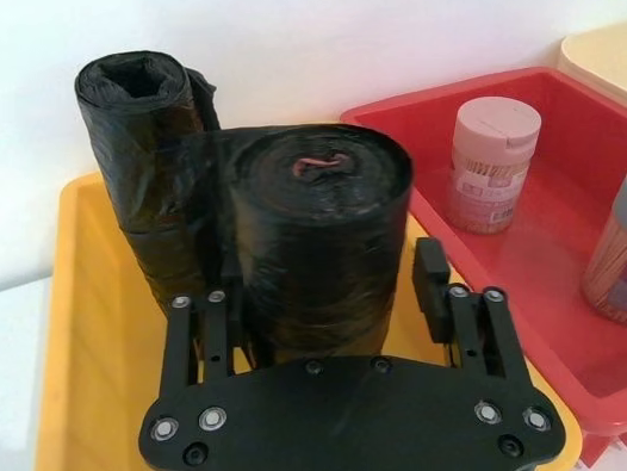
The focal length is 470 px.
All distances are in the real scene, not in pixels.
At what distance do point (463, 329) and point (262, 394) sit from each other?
6.7 cm

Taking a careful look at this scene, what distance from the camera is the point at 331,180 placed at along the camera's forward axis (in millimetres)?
124

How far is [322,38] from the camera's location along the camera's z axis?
0.994 ft

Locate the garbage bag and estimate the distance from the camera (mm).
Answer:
[316,239], 117 mm

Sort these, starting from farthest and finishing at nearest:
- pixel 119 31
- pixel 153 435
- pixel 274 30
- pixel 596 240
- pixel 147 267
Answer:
pixel 596 240
pixel 274 30
pixel 119 31
pixel 147 267
pixel 153 435

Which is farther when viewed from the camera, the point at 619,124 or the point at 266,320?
the point at 619,124

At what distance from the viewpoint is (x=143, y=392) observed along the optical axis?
251mm

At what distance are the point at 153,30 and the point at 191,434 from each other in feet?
0.750

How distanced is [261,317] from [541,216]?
0.880ft

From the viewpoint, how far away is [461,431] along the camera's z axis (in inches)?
4.02

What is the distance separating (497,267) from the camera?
12.06 inches

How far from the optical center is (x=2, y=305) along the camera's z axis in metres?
0.304

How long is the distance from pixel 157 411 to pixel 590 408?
148 mm

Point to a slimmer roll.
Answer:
(136,110)

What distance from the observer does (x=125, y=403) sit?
239 millimetres

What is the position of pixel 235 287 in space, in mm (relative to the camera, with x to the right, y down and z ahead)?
(-26, 17, 159)

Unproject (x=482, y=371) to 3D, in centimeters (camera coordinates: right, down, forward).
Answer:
(4.7, 3.8, 13.2)

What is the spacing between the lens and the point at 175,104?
0.164 metres

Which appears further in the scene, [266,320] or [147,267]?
[147,267]
